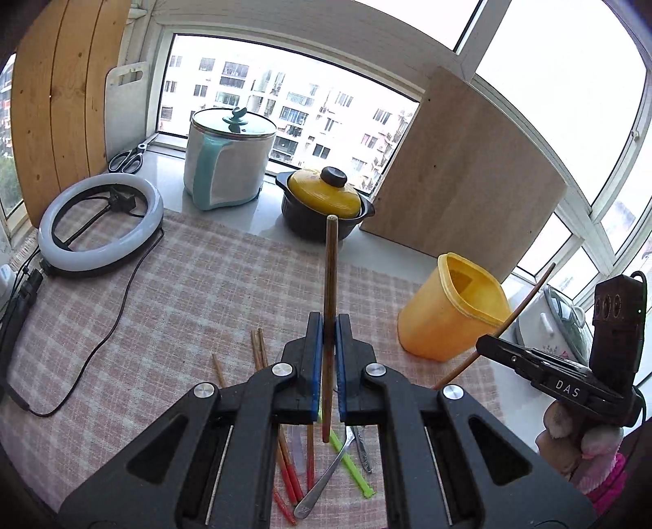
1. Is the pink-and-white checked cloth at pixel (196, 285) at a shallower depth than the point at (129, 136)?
Yep
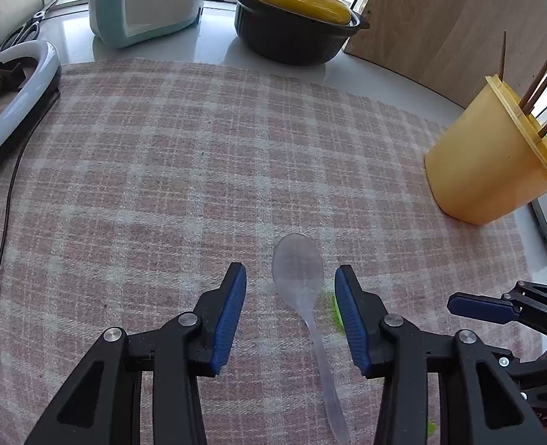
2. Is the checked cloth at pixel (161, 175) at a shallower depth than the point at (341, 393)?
Nope
